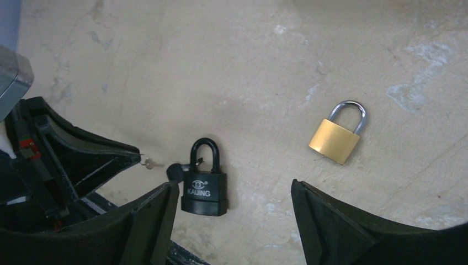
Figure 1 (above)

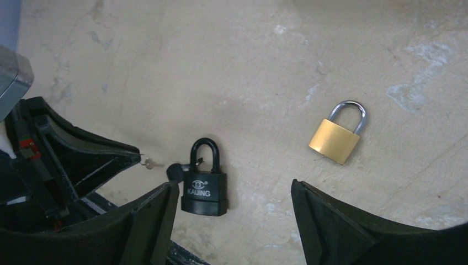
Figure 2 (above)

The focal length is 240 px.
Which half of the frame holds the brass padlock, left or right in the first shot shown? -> right
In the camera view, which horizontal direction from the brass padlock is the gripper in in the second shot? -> left
